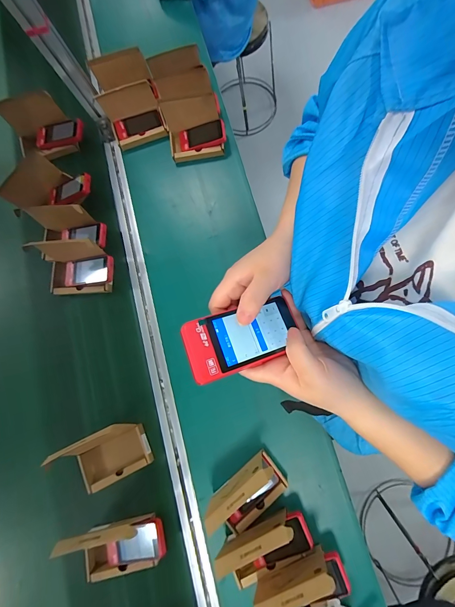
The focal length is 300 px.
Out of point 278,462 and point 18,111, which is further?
point 18,111

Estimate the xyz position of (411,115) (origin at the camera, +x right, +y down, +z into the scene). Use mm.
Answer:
(115, -117, 164)

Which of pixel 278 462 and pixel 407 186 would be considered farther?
pixel 278 462

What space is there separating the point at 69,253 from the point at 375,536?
1.575m

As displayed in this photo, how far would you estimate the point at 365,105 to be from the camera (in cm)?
20.2

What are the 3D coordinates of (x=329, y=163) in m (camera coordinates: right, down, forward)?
(0.087, -0.119, 0.234)

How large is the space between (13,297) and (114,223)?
26.01 inches

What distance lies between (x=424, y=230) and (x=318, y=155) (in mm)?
106

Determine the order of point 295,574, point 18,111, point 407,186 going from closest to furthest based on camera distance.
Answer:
1. point 407,186
2. point 295,574
3. point 18,111

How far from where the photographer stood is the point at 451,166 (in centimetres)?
16.9

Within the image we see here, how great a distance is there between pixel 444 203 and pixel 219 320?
22.1 cm

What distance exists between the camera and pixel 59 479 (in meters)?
0.826

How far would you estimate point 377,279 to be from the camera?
0.813 ft

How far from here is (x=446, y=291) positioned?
19.4cm

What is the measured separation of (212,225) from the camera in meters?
0.753

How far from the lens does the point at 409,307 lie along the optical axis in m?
0.187

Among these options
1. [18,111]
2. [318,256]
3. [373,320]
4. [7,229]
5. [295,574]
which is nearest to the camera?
[373,320]

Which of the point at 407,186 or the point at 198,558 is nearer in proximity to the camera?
the point at 407,186

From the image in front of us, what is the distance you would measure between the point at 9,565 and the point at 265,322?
869mm

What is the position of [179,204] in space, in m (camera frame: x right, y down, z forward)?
(-0.119, -0.262, 0.782)

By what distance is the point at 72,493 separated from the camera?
83.6 cm

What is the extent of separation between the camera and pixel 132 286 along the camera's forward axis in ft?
2.558

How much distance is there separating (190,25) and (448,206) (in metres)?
1.380
